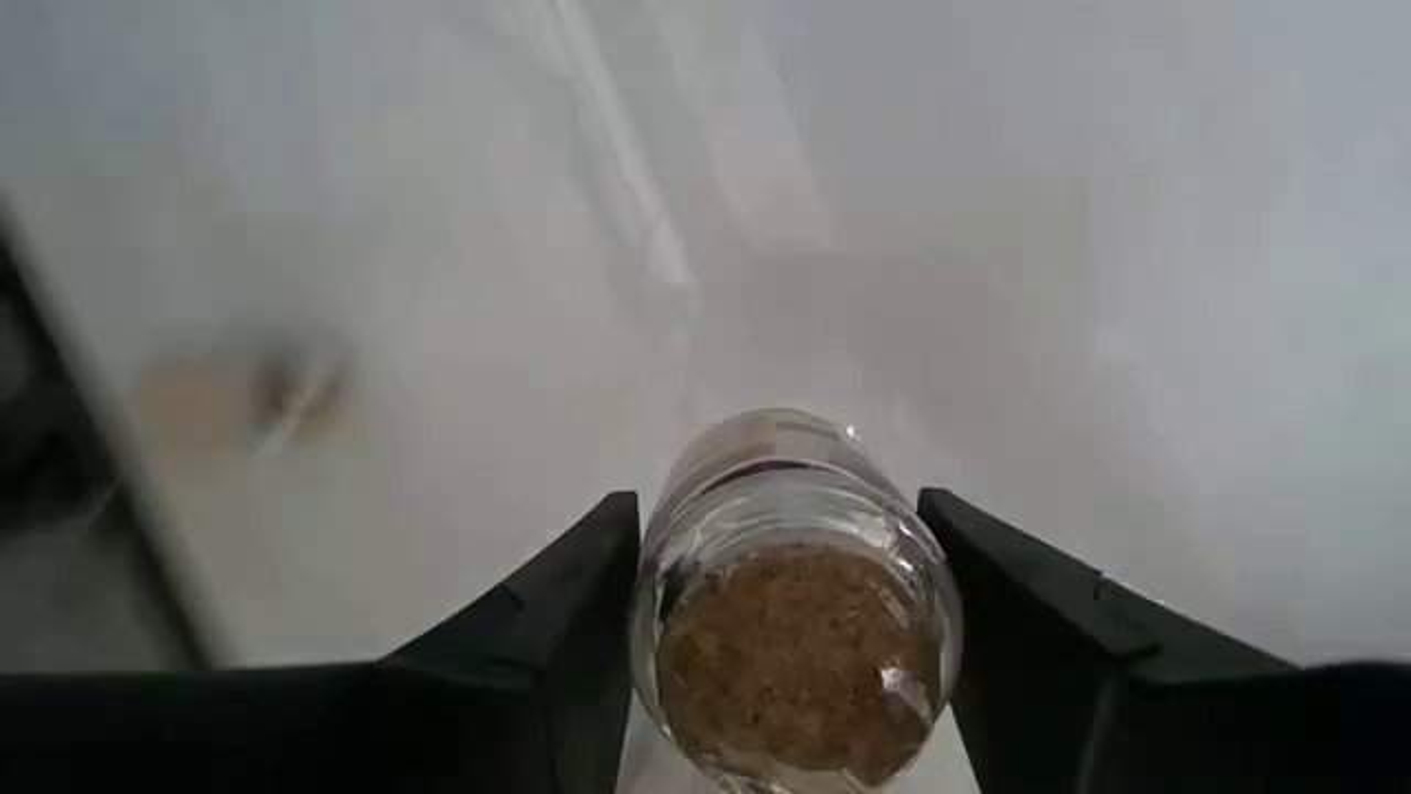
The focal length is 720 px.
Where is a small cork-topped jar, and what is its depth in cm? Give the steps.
Pixel: (796, 603)
Edge pixels: (633, 601), (957, 601)
Span in the image = 957 - 633 = 324 px
Actual span ~ 3.6 cm
Distance from the camera = focal length * actual span / span in the image = 720 * 3.6 / 324 = 8.0 cm
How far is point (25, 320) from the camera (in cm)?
29.2
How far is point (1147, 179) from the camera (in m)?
0.234
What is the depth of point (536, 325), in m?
0.269
